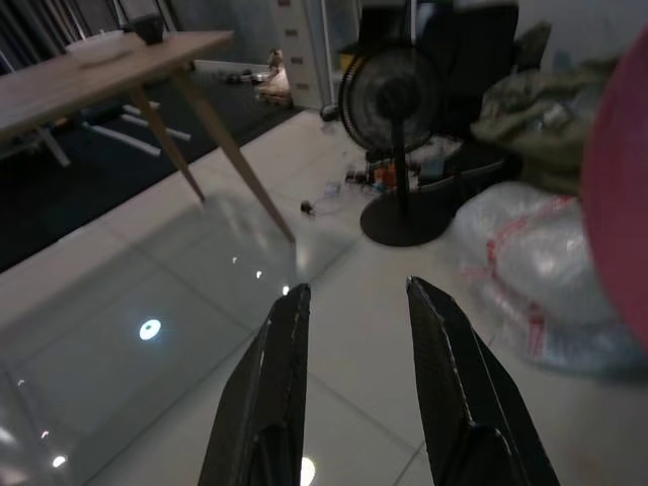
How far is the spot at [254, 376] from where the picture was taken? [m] 0.074
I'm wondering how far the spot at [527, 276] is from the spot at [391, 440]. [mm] 447
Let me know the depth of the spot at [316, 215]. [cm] 152.8
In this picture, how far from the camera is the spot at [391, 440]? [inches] 34.1
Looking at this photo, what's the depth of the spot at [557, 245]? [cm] 84.9
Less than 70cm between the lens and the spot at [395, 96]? no
